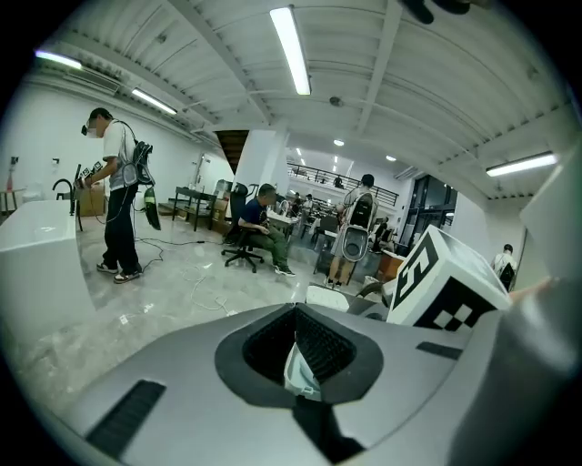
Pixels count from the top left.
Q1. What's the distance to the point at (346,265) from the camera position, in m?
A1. 1.91

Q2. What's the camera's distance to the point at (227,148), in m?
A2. 3.77

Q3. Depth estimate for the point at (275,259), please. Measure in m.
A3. 1.88

